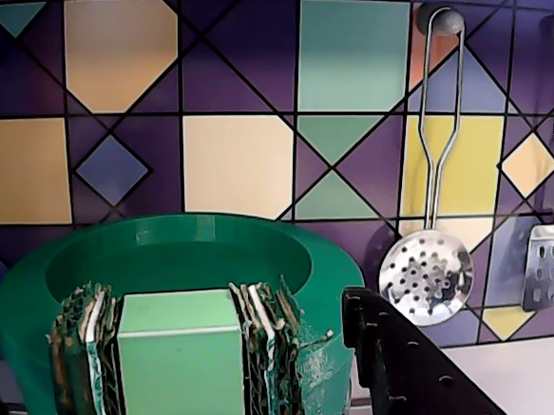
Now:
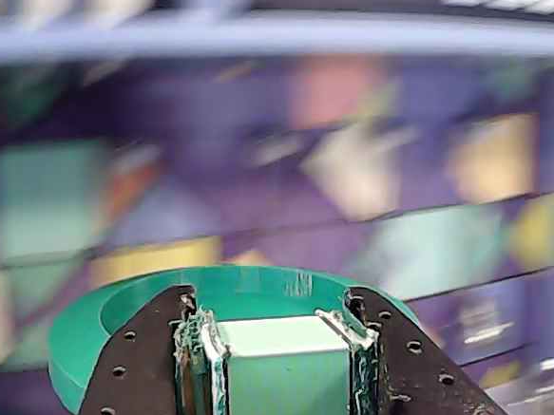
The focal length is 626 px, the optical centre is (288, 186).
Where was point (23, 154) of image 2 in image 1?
[337, 5]
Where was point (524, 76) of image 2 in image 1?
out of view
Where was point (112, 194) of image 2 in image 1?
[418, 56]
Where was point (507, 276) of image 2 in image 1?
out of view
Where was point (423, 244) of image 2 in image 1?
out of view
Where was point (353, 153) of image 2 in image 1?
out of view
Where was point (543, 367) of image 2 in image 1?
out of view
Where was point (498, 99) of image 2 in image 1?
out of view
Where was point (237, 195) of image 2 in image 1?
[539, 71]
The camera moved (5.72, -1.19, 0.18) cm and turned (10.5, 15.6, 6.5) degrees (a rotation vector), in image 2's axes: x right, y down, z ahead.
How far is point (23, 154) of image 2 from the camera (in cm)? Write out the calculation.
In image 1: (337, 5)
Lens distortion: too large to triangulate
Depth: about 26.3 cm
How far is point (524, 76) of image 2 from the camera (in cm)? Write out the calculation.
In image 1: out of view, so can't triangulate
Depth: about 36.7 cm
